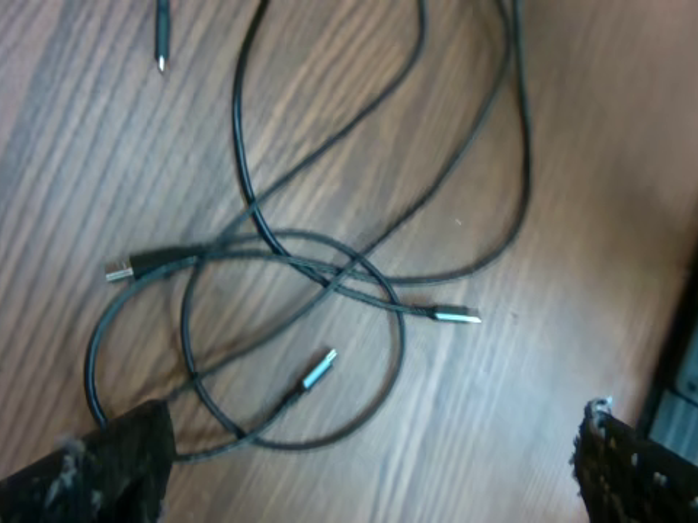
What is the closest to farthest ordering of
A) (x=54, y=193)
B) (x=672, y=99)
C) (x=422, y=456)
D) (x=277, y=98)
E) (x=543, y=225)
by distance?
(x=54, y=193) → (x=277, y=98) → (x=422, y=456) → (x=543, y=225) → (x=672, y=99)

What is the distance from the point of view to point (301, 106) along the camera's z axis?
0.291 meters

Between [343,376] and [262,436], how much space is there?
0.198 feet

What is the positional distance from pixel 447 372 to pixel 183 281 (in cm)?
18.2

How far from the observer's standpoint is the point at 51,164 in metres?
0.253

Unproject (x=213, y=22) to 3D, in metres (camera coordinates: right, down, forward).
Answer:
(-0.077, -0.137, 0.275)

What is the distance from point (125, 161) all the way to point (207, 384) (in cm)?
13.2

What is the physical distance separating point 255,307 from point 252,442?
0.081 metres

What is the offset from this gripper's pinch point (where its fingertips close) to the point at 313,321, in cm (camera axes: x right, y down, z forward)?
(-2.7, 0.4, 20.1)

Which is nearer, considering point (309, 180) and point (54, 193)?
point (54, 193)

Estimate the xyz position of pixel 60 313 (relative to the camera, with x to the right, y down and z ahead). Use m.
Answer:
(-0.150, 0.027, 0.256)

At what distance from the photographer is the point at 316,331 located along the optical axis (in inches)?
11.69

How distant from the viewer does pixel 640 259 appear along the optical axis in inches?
14.92

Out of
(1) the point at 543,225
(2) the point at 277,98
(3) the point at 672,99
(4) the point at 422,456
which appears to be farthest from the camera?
(3) the point at 672,99

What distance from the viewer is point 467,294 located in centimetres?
32.9

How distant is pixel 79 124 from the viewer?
257 millimetres

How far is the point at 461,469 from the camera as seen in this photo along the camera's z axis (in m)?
0.331

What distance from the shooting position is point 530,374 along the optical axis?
1.139 feet

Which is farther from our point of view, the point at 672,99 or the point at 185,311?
the point at 672,99

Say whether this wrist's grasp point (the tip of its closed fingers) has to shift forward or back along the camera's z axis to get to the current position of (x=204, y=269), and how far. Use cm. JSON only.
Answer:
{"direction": "forward", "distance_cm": 18.1}

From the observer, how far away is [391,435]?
31.4 cm

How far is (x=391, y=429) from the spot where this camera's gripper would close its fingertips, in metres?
0.234

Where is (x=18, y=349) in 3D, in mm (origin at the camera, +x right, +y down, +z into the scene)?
(-168, 45, 251)

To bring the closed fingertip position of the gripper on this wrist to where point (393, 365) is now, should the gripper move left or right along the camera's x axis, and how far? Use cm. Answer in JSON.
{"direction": "right", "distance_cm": 2.4}

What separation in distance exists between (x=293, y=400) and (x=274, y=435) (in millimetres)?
25

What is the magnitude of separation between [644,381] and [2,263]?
0.458 meters

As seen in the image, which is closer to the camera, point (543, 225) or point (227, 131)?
point (227, 131)
